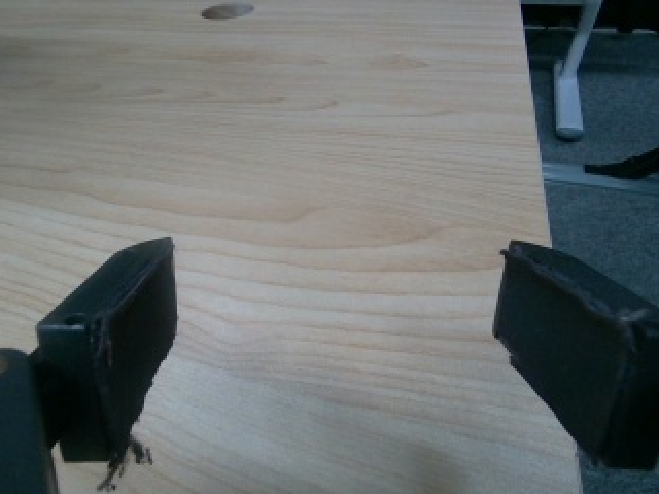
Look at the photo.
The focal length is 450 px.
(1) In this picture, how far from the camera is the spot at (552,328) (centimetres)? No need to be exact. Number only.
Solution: 8
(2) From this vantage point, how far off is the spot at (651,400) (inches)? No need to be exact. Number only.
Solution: 3
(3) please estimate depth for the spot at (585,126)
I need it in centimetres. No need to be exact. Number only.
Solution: 137
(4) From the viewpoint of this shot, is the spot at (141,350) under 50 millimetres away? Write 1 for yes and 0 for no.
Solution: 0
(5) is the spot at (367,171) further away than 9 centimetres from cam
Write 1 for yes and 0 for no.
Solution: 1
